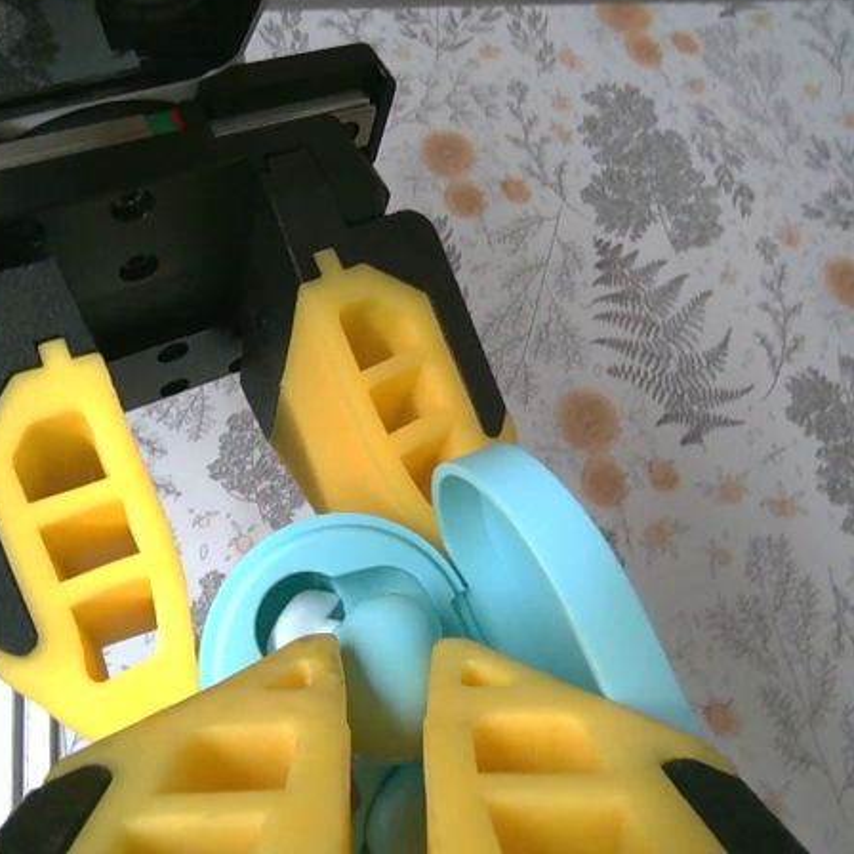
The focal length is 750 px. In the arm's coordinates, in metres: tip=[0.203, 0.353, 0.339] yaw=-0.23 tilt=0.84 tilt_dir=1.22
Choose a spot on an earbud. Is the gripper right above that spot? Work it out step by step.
Earbud: pixel (380, 635)
Spot straight below the gripper: (300, 699)
Gap right in the picture ≈ -0.001 m
Gap up in the picture ≈ 0.005 m
Picture right, in the arm's axes = (cos(yaw), sin(yaw)) = (cos(-0.23), sin(-0.23)) = (0.974, -0.228)
Picture up, in the arm's axes = (-sin(yaw), cos(yaw)) = (0.228, 0.974)
Move = gap right × picture right + gap up × picture up = -0.001 × (0.974, -0.228) + 0.005 × (0.228, 0.974) = (0.000, 0.005) m
Goal = tip + move = (0.203, 0.353) + (0.000, 0.005) = (0.203, 0.358) m
Distance to move = √(0.000² + 0.005²) = 0.005 m
Lined up (within 0.02 m)? 0.005 < 0.02, so yes
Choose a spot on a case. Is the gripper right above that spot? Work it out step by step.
Case: pixel (246, 610)
Spot straight below the gripper: (300, 699)
Gap right in the picture ≈ -0.017 m
Gap up in the picture ≈ 0.008 m
Picture right, in the arm's axes = (cos(yaw), sin(yaw)) = (cos(-0.23), sin(-0.23)) = (0.974, -0.228)
Picture up, in the arm's axes = (-sin(yaw), cos(yaw)) = (0.228, 0.974)
Move = gap right × picture right + gap up × picture up = -0.017 × (0.974, -0.228) + 0.008 × (0.228, 0.974) = (-0.015, 0.012) m
Goal = tip + move = (0.203, 0.353) + (-0.015, 0.012) = (0.188, 0.365) m
Distance to move = √((-0.015)² + 0.012²) = 0.019 m
Lined up (within 0.02 m)? 0.019 < 0.02, so yes
